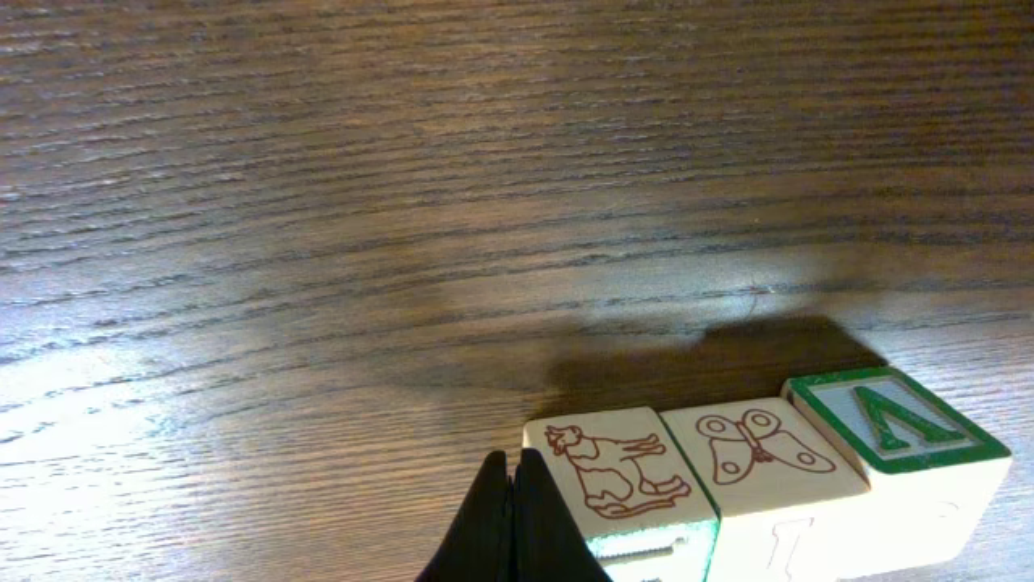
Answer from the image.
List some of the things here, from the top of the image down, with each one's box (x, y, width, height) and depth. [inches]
- white wooden block: [784, 367, 227, 210], 3.8 in
- white wooden block: [662, 398, 206, 184], 3.7 in
- white wooden block: [523, 407, 194, 175], 3.7 in

